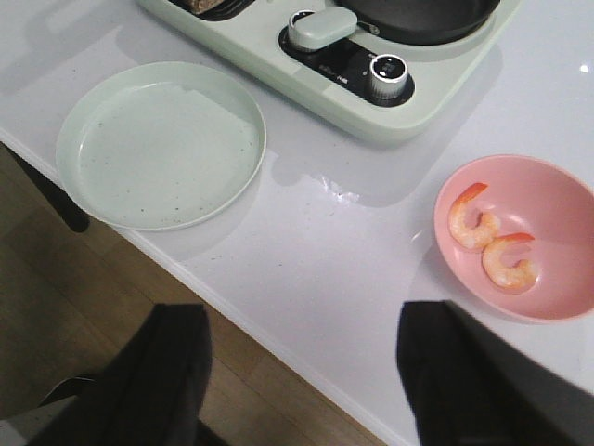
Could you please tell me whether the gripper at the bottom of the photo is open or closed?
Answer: It is open.
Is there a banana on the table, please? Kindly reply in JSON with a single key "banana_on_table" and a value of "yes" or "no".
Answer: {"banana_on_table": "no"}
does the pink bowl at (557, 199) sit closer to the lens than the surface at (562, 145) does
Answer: Yes
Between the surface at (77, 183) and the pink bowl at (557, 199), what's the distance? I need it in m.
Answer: ~0.404 m
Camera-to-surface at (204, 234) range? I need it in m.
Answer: ~0.391 m
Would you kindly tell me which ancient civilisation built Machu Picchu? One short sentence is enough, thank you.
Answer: Machu Picchu was built by the Inca.
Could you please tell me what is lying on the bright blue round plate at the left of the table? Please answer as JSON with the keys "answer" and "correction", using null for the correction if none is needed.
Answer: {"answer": "nothing", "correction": "The round plate at the left is a pale greenish white, not bright blue."}
